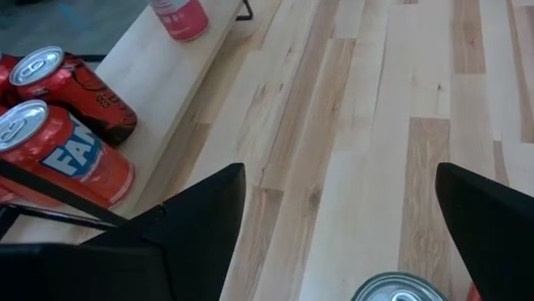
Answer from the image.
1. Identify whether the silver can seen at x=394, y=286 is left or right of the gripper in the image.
Right
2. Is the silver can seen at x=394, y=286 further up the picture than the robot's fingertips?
No
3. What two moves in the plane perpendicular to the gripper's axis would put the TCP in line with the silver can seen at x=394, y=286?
Right 3.8 centimetres; down 9.9 centimetres
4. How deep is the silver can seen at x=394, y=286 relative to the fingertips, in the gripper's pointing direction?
Approx. 4.9 centimetres
